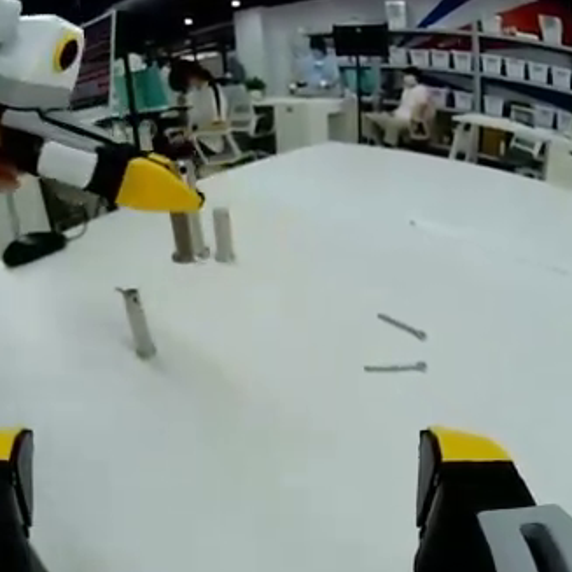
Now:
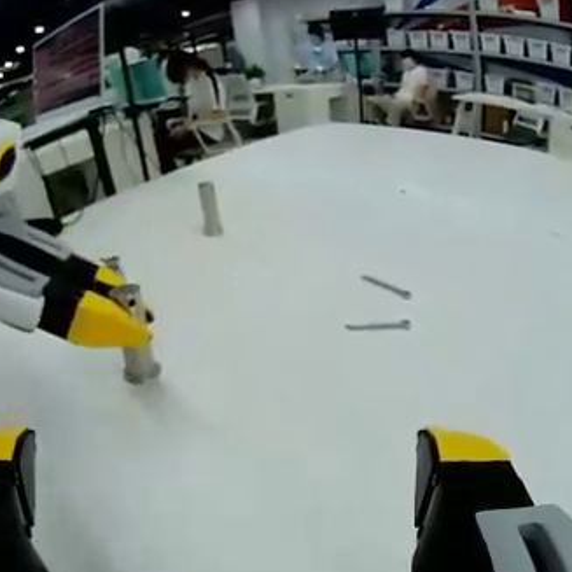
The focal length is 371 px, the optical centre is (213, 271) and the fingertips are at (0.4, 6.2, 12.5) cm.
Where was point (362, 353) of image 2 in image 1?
[378, 392]
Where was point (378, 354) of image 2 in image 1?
[394, 394]
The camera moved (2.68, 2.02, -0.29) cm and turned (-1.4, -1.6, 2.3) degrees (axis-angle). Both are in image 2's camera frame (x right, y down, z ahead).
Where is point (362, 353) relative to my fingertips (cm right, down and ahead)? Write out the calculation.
In image 1: (378, 392)
Lens distortion: too large to triangulate
Depth by eye ≈ 24.6 cm
Right of the camera ≈ 10.6 cm
Down from the camera ≈ 5.9 cm
Offset = (right, down, depth) - fingertips = (10.6, 5.9, 24.6) - (0.4, 6.2, 12.5) = (10.2, -0.3, 12.1) cm
Would the fingertips close on that exact spot? no
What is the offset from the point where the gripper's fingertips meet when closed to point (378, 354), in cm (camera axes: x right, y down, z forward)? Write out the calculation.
In image 1: (394, 394)
Lens distortion: too large to triangulate
Depth by eye ≈ 24.2 cm
Right of the camera ≈ 11.8 cm
Down from the camera ≈ 5.9 cm
Offset = (right, down, depth) - fingertips = (11.8, 5.9, 24.2) - (0.4, 6.2, 12.5) = (11.4, -0.3, 11.7) cm
Would the fingertips close on that exact spot? no
